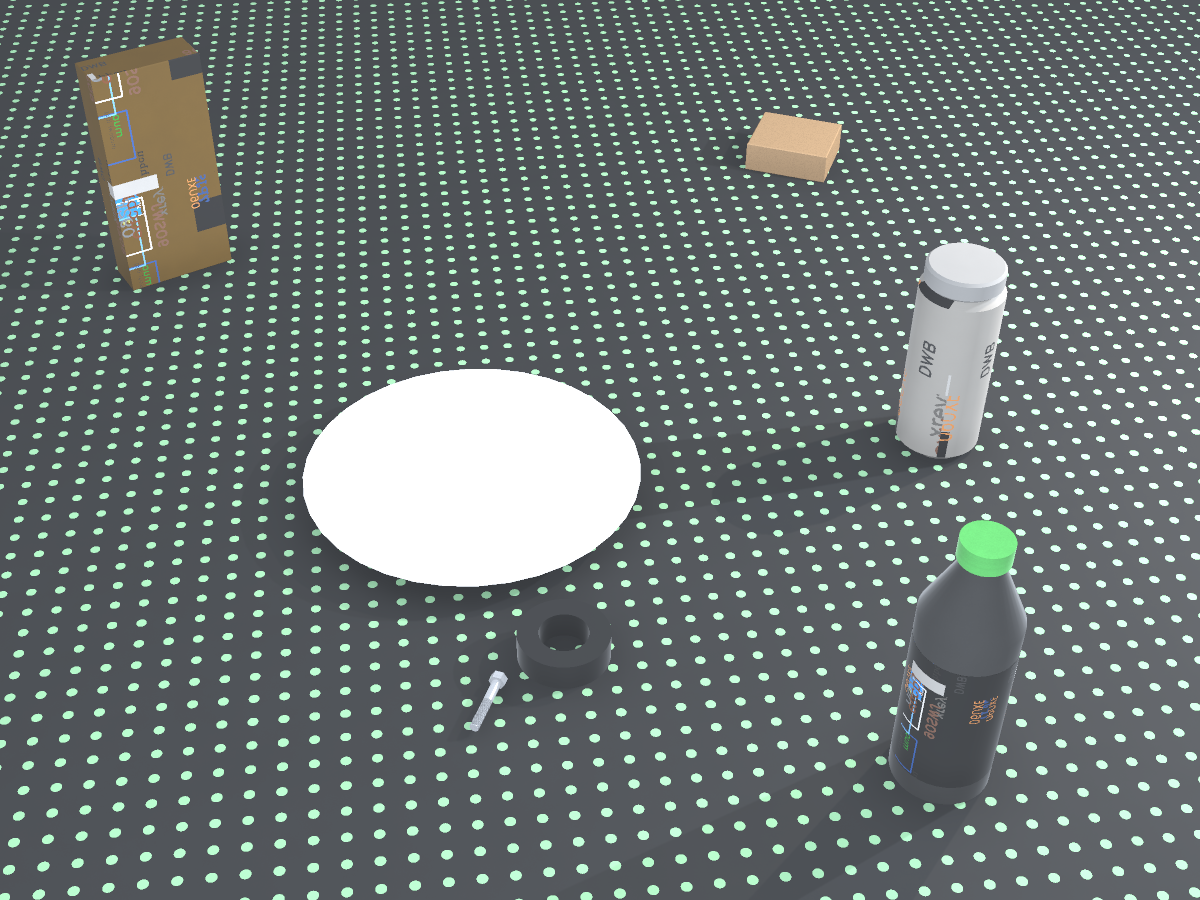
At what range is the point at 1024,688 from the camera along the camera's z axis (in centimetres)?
101.4

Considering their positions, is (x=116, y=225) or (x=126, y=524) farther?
(x=116, y=225)

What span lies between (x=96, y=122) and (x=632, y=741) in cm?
65.1

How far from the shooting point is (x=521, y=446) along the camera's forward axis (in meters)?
1.19

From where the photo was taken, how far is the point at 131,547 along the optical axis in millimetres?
1104

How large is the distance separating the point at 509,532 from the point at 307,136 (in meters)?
0.60

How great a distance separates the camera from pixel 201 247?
1.36 m

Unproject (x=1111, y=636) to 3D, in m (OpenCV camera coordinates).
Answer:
(0.330, 0.120, 1.049)

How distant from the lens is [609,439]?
3.855 ft

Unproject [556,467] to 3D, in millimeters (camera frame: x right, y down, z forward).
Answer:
(-31, 13, 1168)

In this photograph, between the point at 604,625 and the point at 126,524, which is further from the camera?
the point at 126,524

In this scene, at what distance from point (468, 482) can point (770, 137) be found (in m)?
0.53

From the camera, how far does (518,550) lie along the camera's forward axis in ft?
3.59

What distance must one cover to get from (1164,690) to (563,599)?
0.38 metres

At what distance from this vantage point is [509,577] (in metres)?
1.06

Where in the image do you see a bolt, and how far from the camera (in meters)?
(488, 699), 0.993 meters

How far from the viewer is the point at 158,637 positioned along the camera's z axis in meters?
1.04

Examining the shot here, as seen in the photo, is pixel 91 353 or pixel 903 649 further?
pixel 91 353

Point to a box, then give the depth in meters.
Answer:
(155, 160), 1.289 meters
